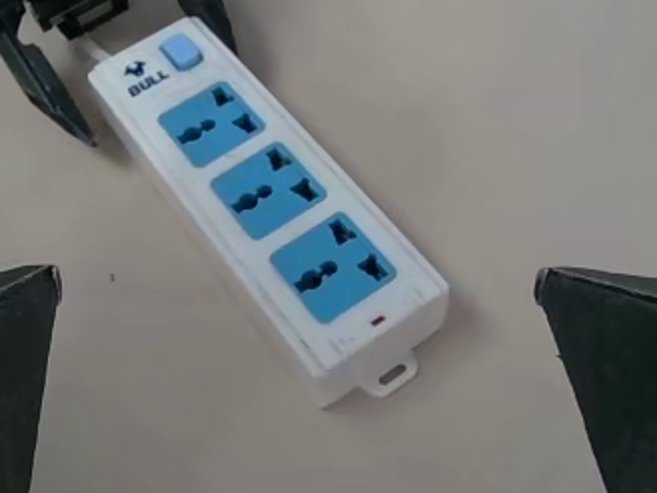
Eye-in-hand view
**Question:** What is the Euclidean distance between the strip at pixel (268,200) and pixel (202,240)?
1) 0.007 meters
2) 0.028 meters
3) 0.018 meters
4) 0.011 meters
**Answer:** 2

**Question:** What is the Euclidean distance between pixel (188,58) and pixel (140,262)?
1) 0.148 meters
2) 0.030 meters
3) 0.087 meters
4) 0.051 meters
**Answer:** 3

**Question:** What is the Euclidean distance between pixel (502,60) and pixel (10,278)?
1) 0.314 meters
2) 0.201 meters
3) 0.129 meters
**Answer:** 1

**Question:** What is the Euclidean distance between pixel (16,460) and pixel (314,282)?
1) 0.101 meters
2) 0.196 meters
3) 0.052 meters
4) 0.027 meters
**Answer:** 2

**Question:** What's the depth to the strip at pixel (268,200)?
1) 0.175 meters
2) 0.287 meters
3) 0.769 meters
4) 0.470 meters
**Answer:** 2

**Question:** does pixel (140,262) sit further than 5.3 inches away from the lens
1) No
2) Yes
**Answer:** 2

